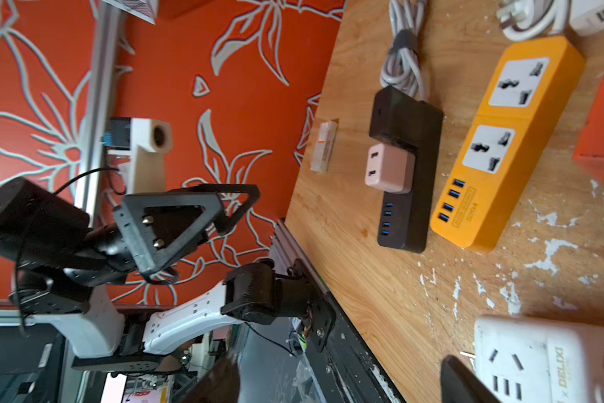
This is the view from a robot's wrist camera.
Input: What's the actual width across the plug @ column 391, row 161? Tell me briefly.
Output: Width-wise, the plug @ column 391, row 161 comes in at 50 mm.
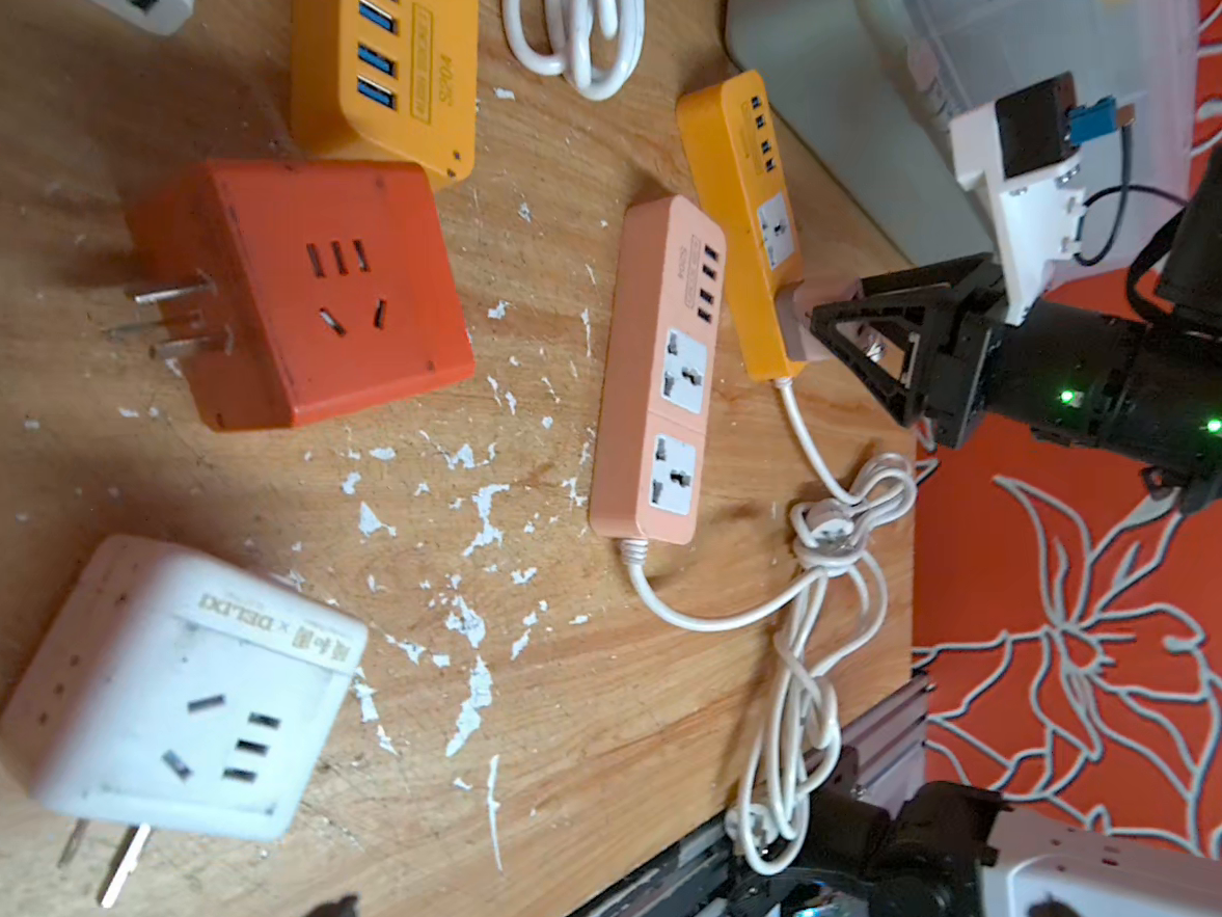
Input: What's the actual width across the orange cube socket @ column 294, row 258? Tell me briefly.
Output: Width-wise, the orange cube socket @ column 294, row 258 comes in at 79 mm.
